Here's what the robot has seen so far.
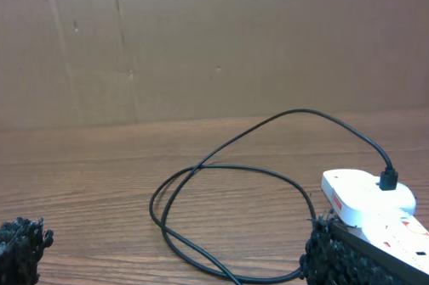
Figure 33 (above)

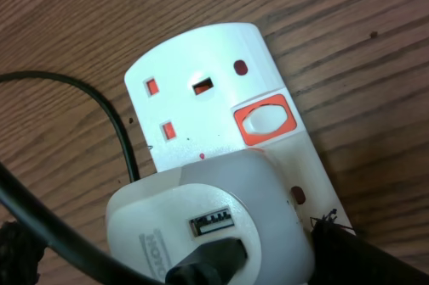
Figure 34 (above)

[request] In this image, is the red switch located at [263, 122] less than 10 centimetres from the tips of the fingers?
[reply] yes
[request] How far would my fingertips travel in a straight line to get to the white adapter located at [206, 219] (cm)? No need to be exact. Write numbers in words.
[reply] two centimetres
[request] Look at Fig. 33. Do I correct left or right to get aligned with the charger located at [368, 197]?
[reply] right
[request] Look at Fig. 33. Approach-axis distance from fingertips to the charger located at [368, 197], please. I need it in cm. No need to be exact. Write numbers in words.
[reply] fifteen centimetres
